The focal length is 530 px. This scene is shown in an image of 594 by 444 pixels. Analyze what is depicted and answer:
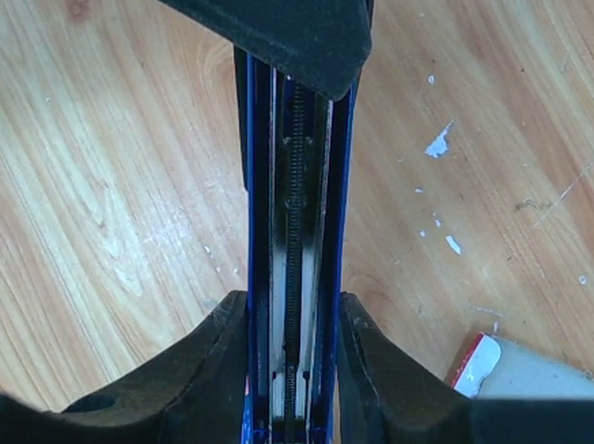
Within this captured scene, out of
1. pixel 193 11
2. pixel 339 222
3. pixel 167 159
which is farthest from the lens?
pixel 167 159

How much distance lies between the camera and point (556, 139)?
0.216m

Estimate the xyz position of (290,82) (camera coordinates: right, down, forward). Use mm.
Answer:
(-1, -28, 108)

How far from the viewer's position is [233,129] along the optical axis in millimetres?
233

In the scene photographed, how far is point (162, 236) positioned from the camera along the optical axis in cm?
23.4

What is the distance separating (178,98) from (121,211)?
5.6cm

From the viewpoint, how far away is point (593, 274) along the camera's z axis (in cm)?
21.1

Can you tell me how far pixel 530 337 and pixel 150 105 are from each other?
19.1 cm

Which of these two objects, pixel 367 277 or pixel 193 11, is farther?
pixel 367 277

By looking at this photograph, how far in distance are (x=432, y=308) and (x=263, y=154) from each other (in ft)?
0.433

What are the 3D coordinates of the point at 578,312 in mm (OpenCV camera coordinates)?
(115, 37, 210)

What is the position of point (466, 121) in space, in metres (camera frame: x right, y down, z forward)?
(0.072, -0.042, 0.221)

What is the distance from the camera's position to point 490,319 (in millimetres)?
215

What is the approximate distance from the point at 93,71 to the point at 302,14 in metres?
0.182

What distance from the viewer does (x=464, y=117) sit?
0.725 feet

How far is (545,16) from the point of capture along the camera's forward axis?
22.0cm

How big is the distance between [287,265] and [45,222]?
0.532 ft

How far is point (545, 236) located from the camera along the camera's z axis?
214 millimetres

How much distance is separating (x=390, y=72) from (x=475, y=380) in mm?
132

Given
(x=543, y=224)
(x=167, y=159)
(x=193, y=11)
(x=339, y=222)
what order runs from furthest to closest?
(x=167, y=159) → (x=543, y=224) → (x=339, y=222) → (x=193, y=11)

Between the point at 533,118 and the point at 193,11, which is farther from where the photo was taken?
the point at 533,118

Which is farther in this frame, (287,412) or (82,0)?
(82,0)

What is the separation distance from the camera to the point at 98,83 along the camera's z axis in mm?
242
